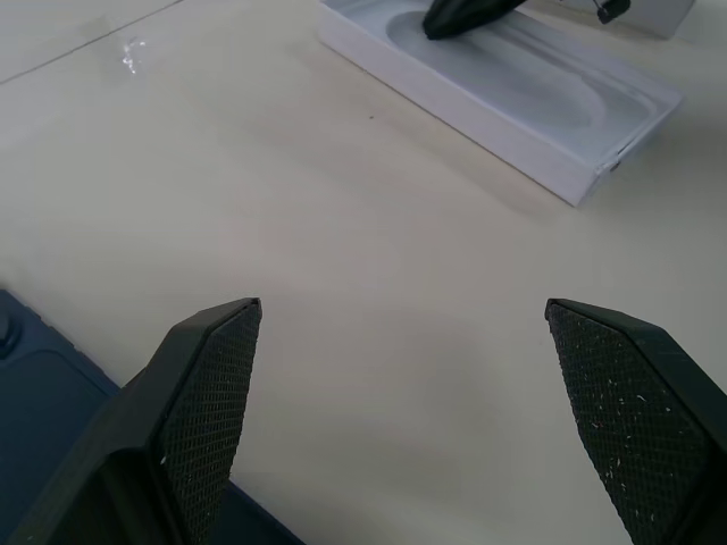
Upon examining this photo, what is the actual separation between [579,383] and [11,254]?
0.184 meters

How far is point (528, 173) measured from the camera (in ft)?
0.682

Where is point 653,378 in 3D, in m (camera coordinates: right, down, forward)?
(0.043, 0.016, 0.066)

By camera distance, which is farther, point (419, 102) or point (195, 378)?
point (419, 102)

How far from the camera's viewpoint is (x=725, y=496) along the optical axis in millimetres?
55

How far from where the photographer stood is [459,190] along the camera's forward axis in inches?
7.90

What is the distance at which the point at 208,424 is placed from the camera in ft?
0.230

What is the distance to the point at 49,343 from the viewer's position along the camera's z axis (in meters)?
0.133

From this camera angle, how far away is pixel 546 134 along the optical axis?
218 millimetres

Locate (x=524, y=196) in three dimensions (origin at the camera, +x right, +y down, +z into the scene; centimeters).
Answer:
(7.3, -3.5, 20.3)

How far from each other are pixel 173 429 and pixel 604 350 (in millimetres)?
72

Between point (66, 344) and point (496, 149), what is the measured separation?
19.1 cm

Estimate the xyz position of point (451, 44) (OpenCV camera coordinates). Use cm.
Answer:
(5.0, -13.2, 25.4)

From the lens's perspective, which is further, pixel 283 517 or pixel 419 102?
pixel 419 102

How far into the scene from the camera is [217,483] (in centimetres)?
7.3

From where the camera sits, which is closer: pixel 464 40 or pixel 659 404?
pixel 659 404

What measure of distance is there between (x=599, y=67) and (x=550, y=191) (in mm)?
98

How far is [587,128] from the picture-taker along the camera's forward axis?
22.3cm

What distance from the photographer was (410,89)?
0.228m

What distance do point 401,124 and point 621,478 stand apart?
18.7 centimetres

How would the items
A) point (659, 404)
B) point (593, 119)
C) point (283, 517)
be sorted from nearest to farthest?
point (659, 404) → point (283, 517) → point (593, 119)

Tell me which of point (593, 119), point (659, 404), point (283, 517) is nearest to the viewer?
point (659, 404)

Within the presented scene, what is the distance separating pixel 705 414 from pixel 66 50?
1.012ft
